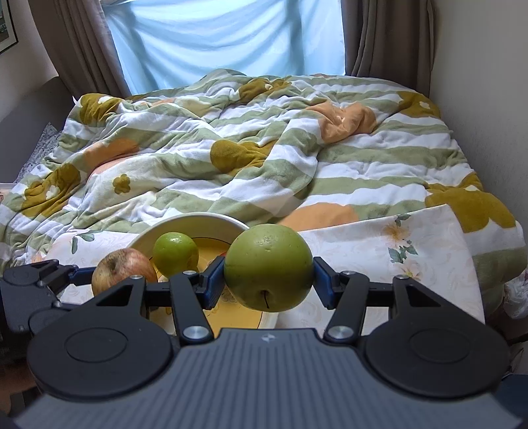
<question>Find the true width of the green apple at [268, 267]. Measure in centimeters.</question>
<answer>4.4 cm</answer>
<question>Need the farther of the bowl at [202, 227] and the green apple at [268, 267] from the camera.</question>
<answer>The bowl</answer>
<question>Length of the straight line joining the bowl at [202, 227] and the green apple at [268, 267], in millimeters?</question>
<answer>186 mm</answer>
